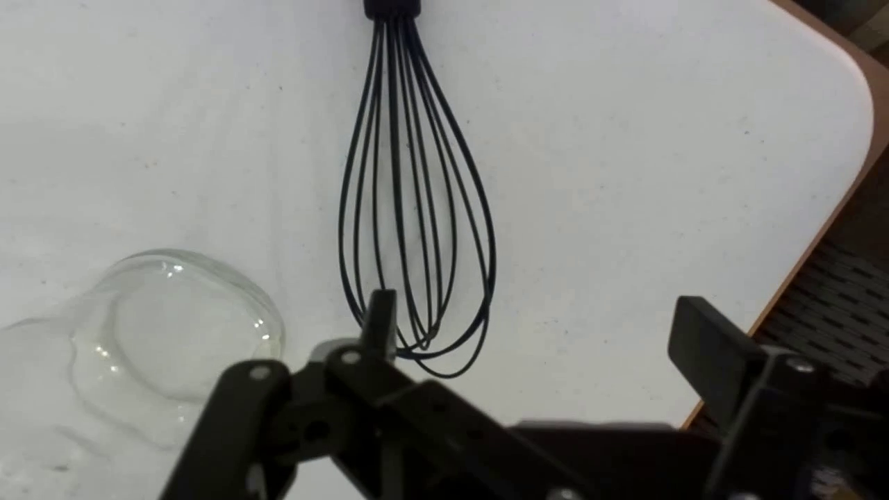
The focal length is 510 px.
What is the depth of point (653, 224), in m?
0.24
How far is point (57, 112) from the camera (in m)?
0.21
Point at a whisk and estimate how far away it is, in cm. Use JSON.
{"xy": [399, 67], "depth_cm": 20.7}
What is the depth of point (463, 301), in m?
0.24
